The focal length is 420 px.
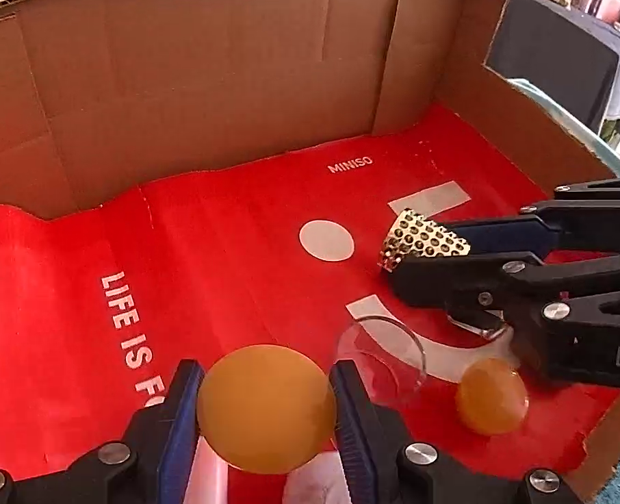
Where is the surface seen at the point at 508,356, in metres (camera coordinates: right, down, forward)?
(0.109, 0.055, 0.207)

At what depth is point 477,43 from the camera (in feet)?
0.872

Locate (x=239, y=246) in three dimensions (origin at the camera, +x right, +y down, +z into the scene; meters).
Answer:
(-0.037, -0.003, 0.224)

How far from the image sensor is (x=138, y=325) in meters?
0.187

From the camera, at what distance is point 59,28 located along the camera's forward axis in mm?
146

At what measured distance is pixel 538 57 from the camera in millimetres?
944

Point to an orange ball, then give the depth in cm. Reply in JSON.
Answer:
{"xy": [265, 409], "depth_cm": 10.1}

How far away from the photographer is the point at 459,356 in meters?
0.203

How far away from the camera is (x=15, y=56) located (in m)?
0.142

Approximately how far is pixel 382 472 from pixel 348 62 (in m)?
0.241

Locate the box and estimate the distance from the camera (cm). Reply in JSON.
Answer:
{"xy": [198, 53], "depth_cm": 19.8}

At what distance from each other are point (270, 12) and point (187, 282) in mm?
150

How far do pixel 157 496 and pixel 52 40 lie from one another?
0.187 meters

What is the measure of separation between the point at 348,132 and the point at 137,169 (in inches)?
5.95

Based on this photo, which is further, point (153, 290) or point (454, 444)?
point (153, 290)

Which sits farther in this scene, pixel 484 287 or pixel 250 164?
pixel 250 164

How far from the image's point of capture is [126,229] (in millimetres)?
220

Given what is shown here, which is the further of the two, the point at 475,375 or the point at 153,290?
the point at 153,290

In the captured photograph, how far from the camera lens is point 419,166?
11.84 inches
